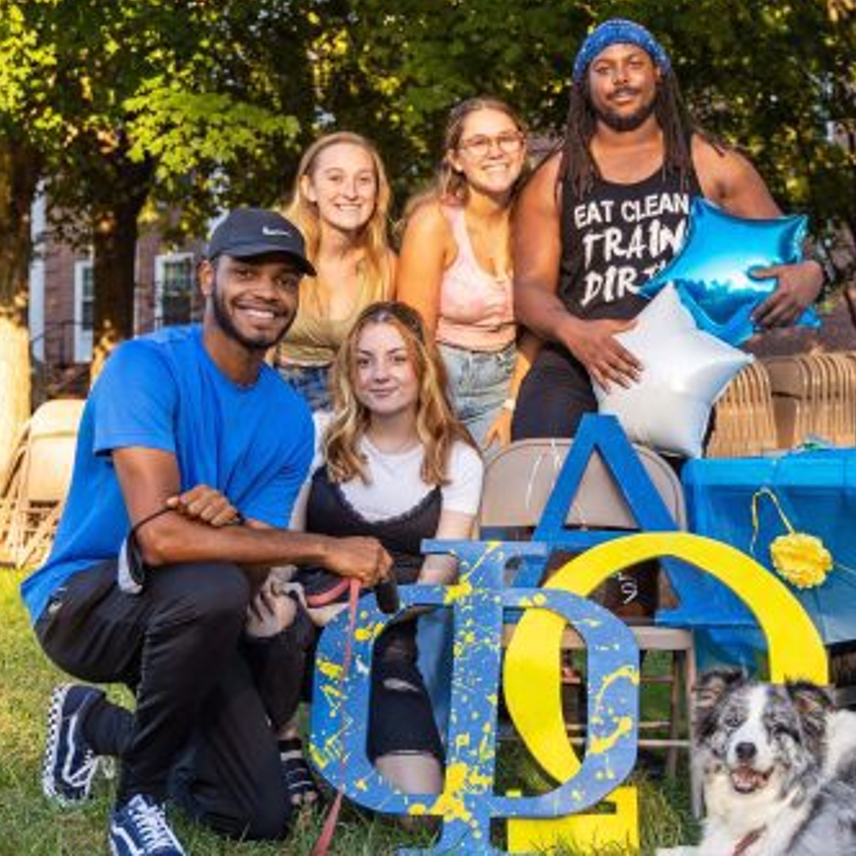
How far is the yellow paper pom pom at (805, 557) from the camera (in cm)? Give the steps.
Edges: (771, 561), (834, 561)
Real size ≈ 17.1 cm
Apparent size = 834 - 771 = 63 px
Focal length ≈ 1650 px
Distance from the camera = focal length × real size / apparent size = 1650 × 17.1 / 63 = 447.9 cm
